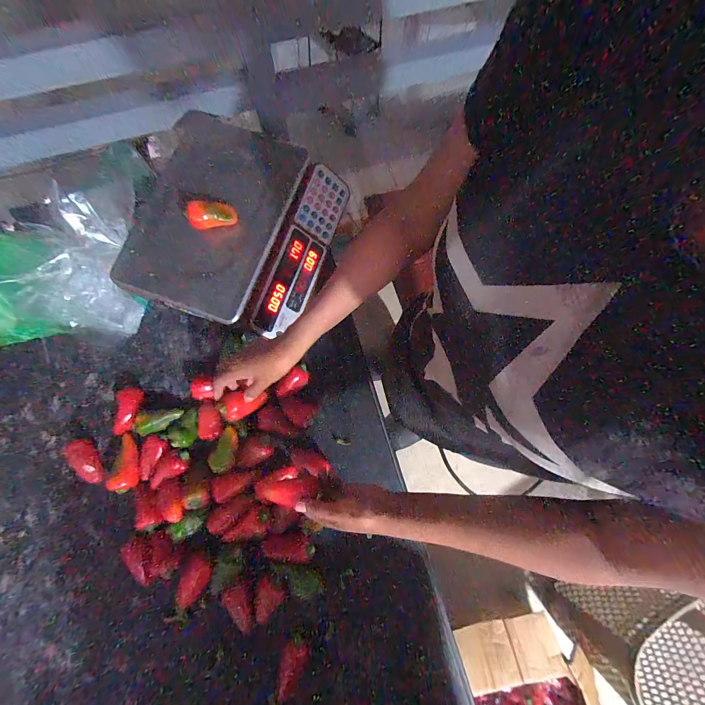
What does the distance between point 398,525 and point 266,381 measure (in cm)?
25.4

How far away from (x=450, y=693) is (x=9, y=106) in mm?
1176

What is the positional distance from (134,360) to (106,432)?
0.440 feet

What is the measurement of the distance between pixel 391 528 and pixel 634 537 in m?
0.236

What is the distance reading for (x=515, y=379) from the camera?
21.9 cm

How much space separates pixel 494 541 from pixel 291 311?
0.447 metres

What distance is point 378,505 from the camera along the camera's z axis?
0.392 metres

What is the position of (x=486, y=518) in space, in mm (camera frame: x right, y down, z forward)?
(153, 189, 359)

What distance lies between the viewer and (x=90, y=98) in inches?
20.37

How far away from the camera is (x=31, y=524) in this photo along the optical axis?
20.98 inches

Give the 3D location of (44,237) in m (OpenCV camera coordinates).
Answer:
(-0.555, -0.208, 0.569)

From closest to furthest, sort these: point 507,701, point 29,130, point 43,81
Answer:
point 43,81 → point 29,130 → point 507,701

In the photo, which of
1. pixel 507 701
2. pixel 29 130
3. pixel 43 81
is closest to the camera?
pixel 43 81

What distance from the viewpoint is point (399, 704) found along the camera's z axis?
0.499m

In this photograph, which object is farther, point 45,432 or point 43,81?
point 45,432

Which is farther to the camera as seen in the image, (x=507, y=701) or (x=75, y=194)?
(x=507, y=701)

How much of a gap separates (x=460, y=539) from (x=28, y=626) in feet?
2.227

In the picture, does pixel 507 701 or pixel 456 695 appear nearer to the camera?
pixel 456 695

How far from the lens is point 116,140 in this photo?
0.597 m

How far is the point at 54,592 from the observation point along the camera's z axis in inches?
20.08

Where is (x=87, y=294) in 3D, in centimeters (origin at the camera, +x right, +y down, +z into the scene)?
(-49.1, -10.8, 58.3)

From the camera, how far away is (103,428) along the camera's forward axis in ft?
1.838

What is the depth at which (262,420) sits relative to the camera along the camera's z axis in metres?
0.556
